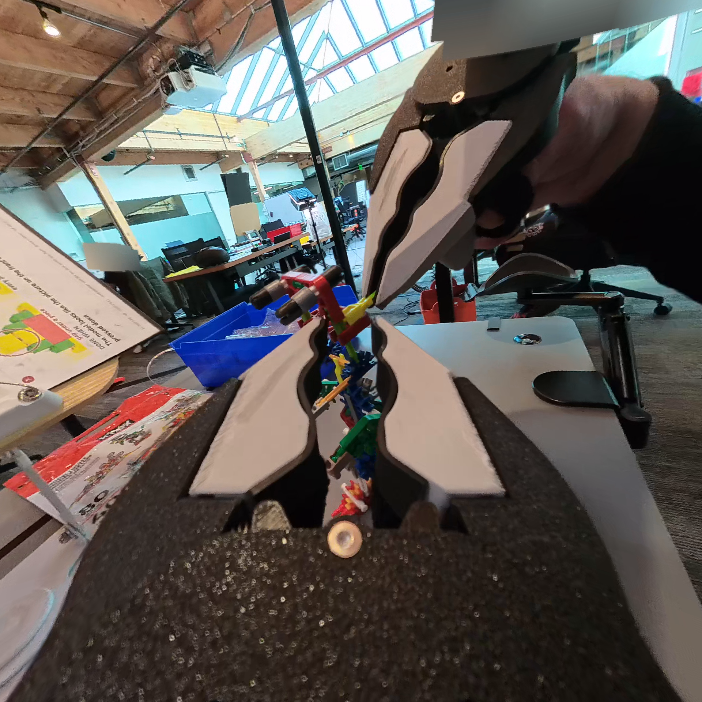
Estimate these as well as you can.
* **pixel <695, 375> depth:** 123.0 cm.
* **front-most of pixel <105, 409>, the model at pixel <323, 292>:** The model at pixel <323, 292>.
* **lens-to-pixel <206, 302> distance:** 267.5 cm.
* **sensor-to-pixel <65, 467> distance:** 43.7 cm.
